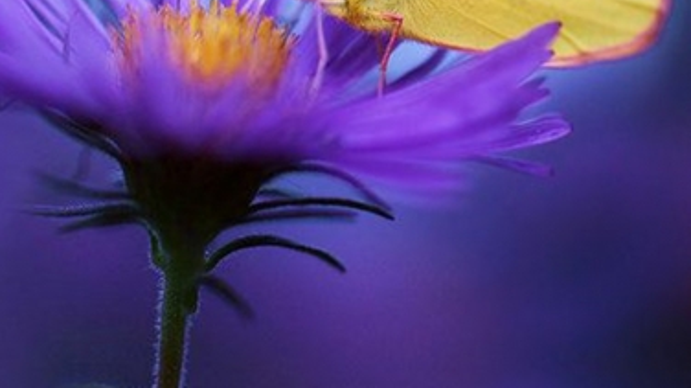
- Need depth of the flower disc florets near [208, 45] from the camera.
- The flower disc florets near [208, 45] sits 0.183 m from the camera.
